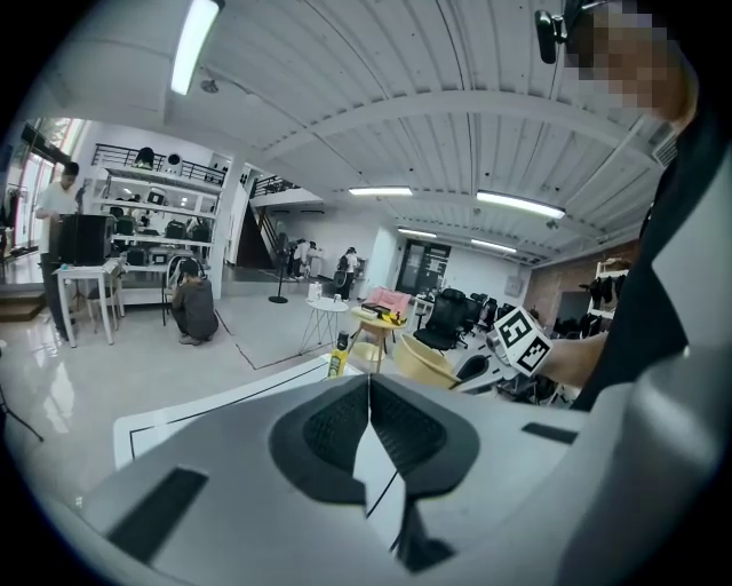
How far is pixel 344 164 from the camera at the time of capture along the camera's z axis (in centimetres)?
262.4

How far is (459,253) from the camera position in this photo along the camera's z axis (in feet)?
15.333

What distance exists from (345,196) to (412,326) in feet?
11.348

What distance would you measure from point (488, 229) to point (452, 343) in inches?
139.36

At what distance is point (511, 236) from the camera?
11.896 ft

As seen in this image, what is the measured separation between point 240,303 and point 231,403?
9.927 feet

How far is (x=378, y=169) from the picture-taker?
2.631 m

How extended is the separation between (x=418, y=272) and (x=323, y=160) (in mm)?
3782

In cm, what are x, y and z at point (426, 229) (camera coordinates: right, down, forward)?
(169.6, -180.0, 464.6)

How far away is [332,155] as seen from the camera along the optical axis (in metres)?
2.372

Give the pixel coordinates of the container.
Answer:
(424,358)

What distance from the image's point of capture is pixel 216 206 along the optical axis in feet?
7.189

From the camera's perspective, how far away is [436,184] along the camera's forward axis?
2.610 m

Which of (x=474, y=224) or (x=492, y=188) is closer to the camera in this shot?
(x=492, y=188)

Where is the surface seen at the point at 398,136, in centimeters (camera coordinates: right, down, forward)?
(39.9, -195.3, 171.9)

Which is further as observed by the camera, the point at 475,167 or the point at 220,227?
the point at 220,227

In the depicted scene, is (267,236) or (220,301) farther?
(267,236)

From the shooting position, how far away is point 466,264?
4642mm
